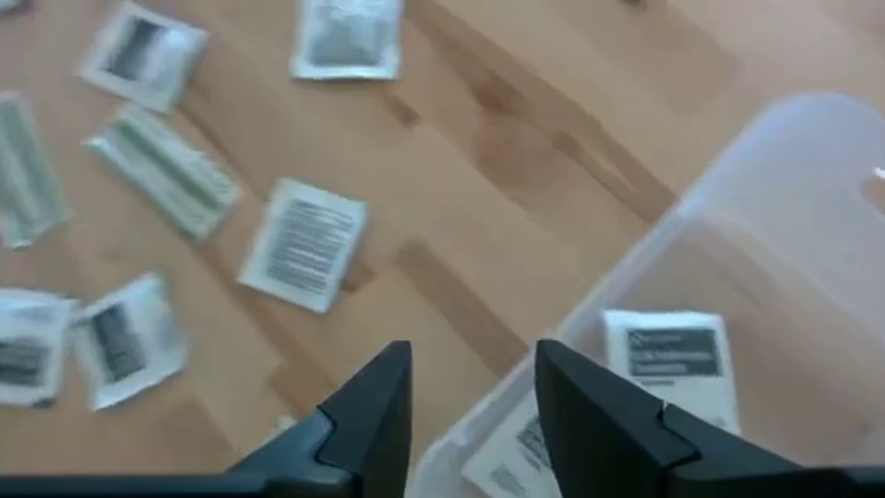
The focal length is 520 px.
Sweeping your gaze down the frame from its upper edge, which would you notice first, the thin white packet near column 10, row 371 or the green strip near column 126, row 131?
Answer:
The green strip.
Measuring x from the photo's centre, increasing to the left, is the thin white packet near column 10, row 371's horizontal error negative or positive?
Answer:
Positive.
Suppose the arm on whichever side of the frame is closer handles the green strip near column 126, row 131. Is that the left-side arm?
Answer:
Yes.
